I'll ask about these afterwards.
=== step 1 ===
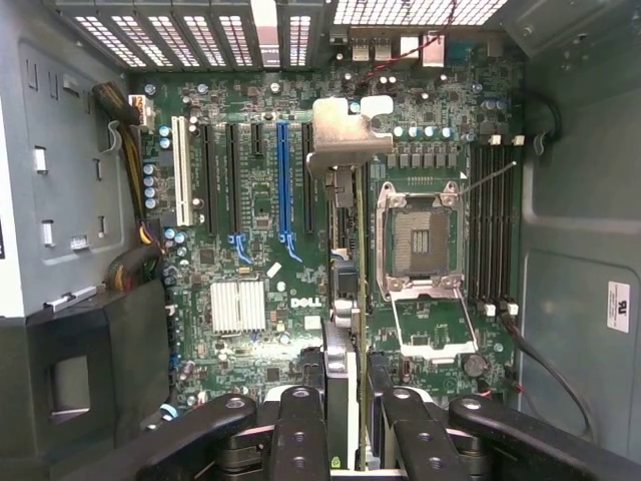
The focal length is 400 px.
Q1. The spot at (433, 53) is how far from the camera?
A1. 29.8 cm

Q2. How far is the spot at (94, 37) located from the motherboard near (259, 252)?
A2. 18.6 cm

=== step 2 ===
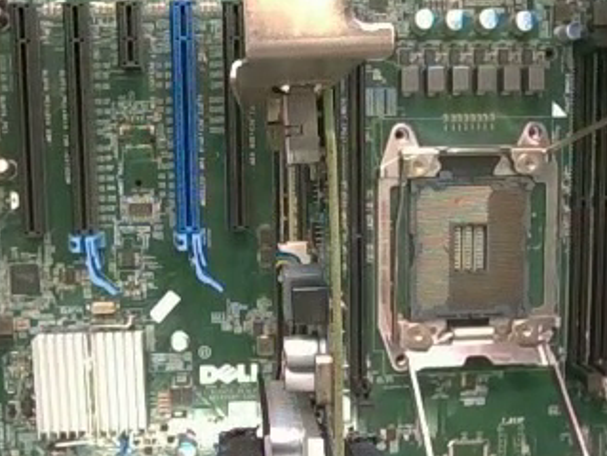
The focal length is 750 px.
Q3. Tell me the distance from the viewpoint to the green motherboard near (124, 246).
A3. 29.8 cm

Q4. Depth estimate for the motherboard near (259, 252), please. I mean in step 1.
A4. 33.3 cm

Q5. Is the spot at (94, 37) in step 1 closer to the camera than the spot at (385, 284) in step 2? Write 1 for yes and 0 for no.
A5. 1

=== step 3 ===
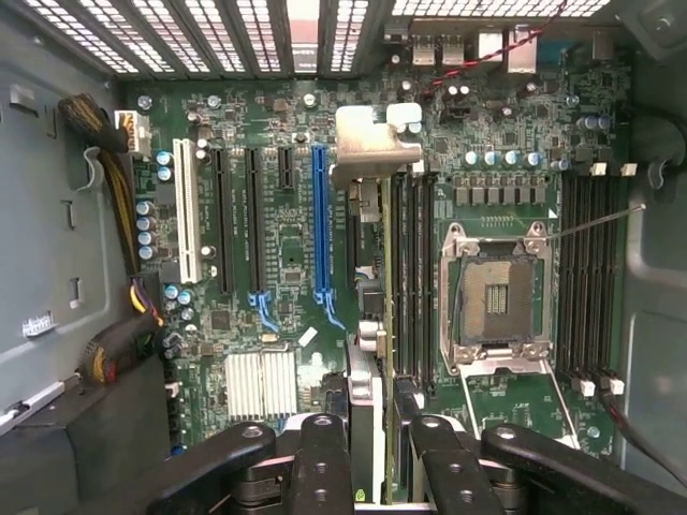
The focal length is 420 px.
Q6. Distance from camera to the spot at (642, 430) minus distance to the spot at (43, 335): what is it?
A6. 9.5 cm

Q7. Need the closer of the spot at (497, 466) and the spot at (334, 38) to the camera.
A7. the spot at (497, 466)

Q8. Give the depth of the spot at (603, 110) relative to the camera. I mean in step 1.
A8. 25.3 cm

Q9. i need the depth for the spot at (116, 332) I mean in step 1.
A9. 22.8 cm

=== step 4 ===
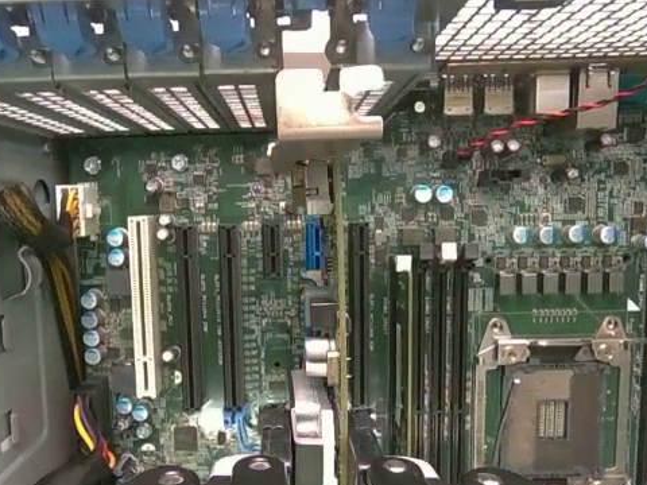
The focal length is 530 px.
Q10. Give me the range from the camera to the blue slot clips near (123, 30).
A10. 12.8 cm

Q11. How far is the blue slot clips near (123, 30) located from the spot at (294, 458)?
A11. 11.2 cm

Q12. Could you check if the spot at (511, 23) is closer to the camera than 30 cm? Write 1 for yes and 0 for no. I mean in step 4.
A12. 1

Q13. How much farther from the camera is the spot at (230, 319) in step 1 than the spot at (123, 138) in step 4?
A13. 8.8 cm

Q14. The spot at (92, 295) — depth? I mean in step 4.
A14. 24.1 cm

